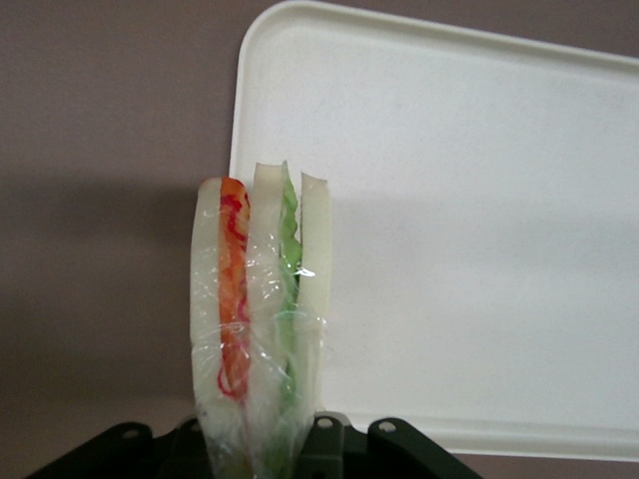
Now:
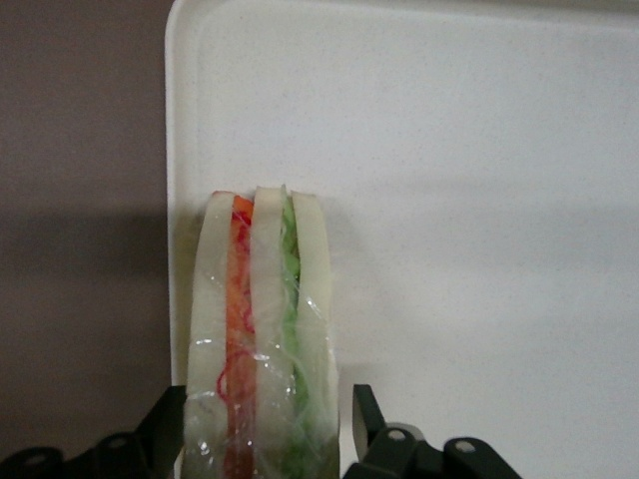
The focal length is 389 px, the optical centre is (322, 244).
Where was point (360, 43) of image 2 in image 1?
[383, 68]
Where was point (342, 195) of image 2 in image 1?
[358, 183]
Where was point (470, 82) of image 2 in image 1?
[464, 105]
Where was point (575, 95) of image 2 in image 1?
[543, 123]
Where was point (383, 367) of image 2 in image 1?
[376, 318]
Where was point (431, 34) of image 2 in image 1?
[438, 66]
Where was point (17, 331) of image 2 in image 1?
[103, 264]
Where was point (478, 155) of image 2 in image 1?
[464, 162]
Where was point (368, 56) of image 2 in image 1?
[388, 79]
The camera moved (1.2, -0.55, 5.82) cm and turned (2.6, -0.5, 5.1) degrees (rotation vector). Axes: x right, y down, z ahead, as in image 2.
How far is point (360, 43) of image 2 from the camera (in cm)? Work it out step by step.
In image 1: (383, 68)
Lens distortion: small
Without the rotation = (383, 68) rotated by (-2.6, 0.5, -5.1) degrees = (370, 84)
Shift in y = 84 − 43 = 41 px
Pixels from centre = 84 − 244 = -160 px
Depth = (focal length × move down − pixels from centre × move ahead) / shift = (389 × (-0.55) − (-160) × 5.82) / 41 = (-213.95 − (-931.2)) / 41 = 717.25 / 41 = 17.5 cm
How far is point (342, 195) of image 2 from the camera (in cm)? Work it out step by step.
In image 1: (358, 183)
Lens distortion: small
Without the rotation = (358, 183) rotated by (-2.6, 0.5, -5.1) degrees = (356, 198)
Shift in x = 356 − 342 = 14 px
Pixels from centre = 356 − 322 = 34 px
Depth = (focal length × move right − pixels from centre × move ahead) / shift = (389 × 1.2 − 34 × 5.82) / 14 = (466.8 − 197.88) / 14 = 268.92 / 14 = 19.2 cm
